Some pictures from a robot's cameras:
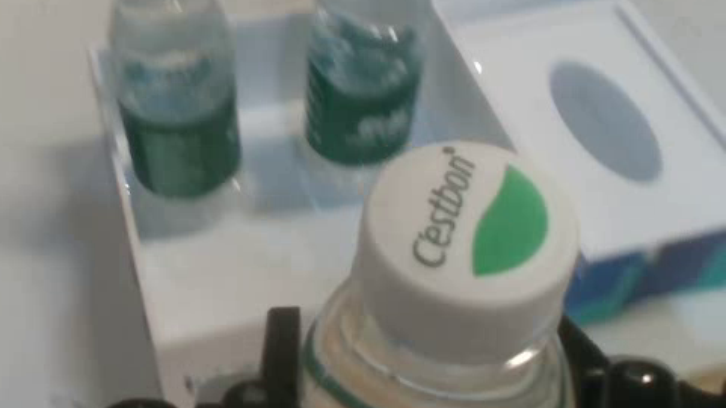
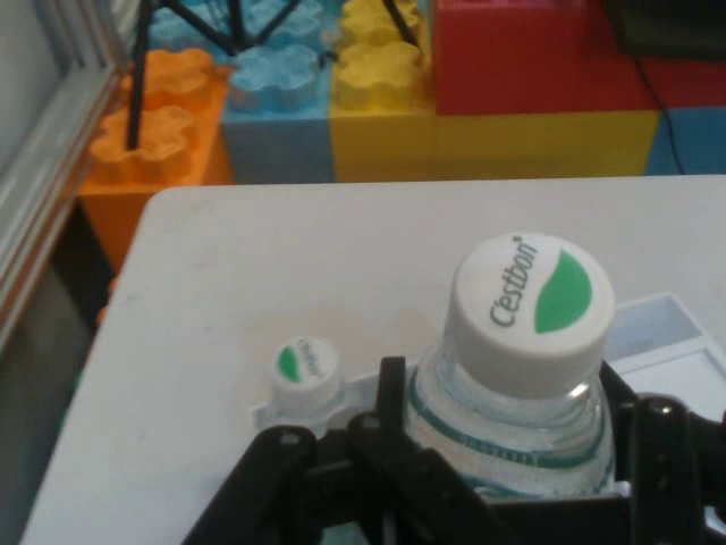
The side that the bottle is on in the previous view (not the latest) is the left.
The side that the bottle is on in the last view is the right.
